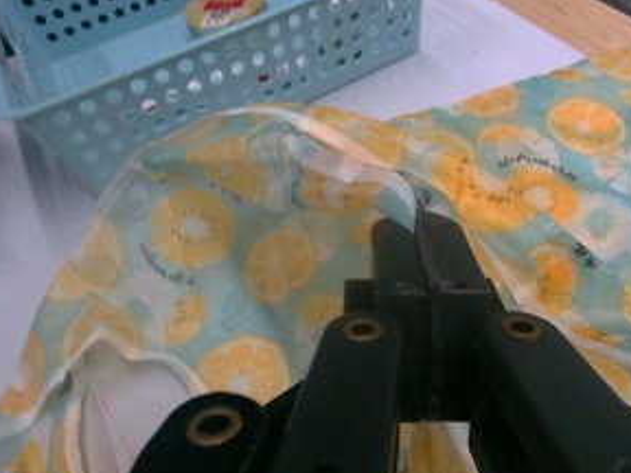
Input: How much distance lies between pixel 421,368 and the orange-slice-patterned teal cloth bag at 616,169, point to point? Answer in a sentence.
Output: The distance is about 0.263m.
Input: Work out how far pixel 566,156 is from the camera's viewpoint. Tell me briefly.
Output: Looks like 0.285m.
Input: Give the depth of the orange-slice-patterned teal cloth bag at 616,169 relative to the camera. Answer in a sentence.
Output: The camera is 0.273m from the orange-slice-patterned teal cloth bag at 616,169.
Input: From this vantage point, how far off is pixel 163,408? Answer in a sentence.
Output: It's 0.245m away.
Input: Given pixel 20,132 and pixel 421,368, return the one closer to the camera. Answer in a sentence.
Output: I'd say pixel 421,368.
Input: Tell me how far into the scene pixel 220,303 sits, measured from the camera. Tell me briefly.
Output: About 0.250m.
